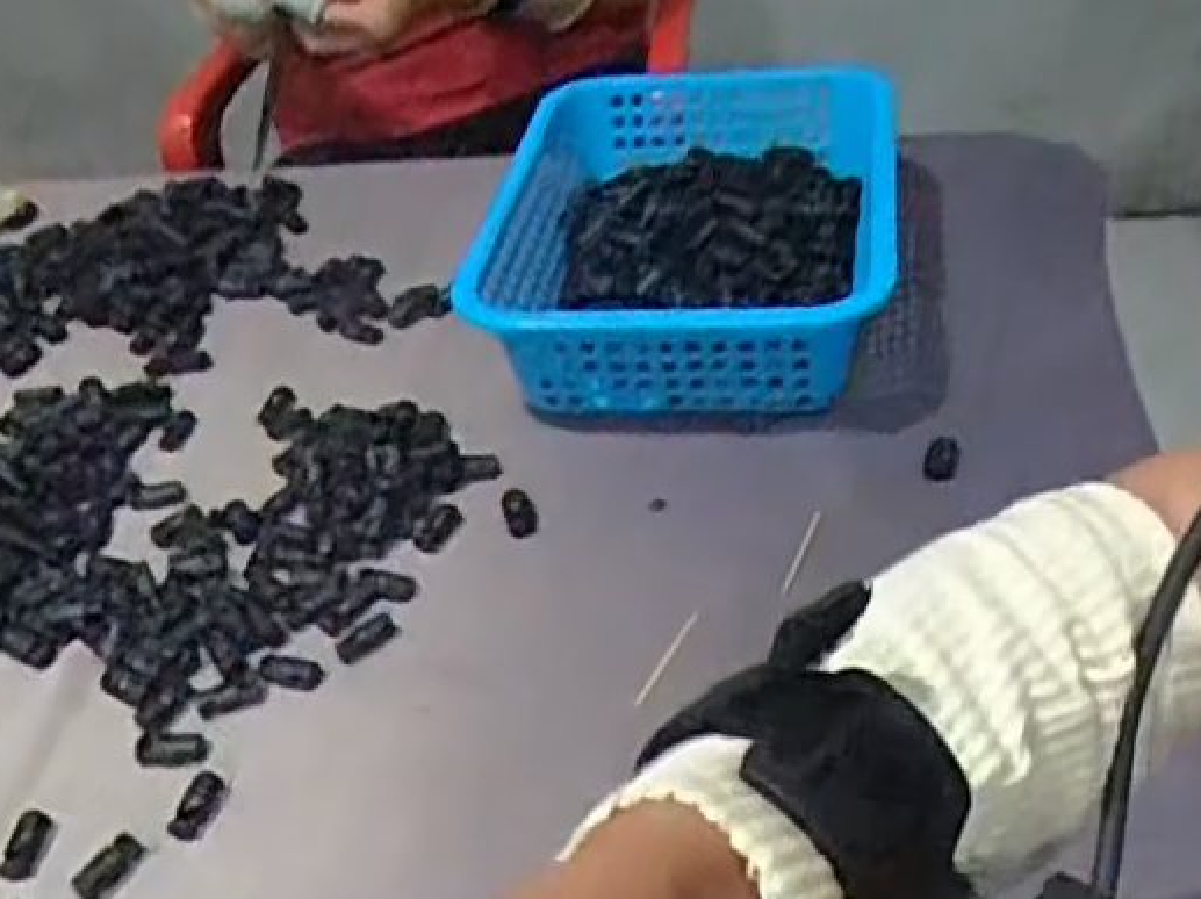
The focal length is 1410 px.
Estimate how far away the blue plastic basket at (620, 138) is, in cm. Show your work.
Endpoints: (451, 283), (897, 283)
Real size ≈ 25.5 cm
Apparent size = 897 - 451 = 446 px
Distance = focal length * real size / apparent size = 1410 * 25.5 / 446 = 80.6 cm
